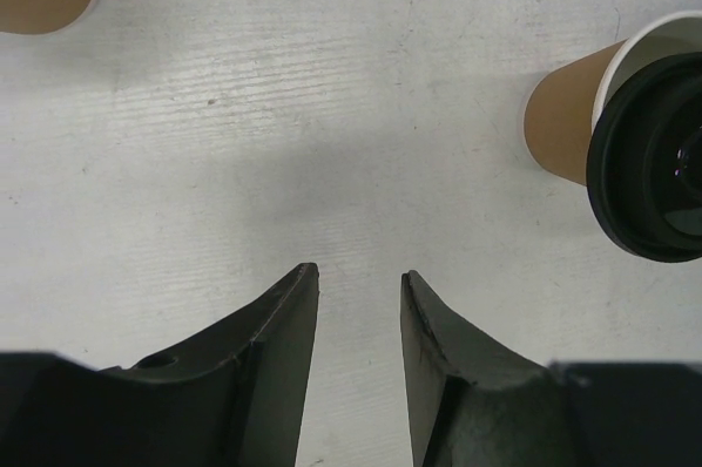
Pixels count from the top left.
If this photo were rotated 180 degrees, would the top lid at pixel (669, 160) end up right of centre?
no
Gripper's leading side when heading for the top lid, camera view: right or left?
right
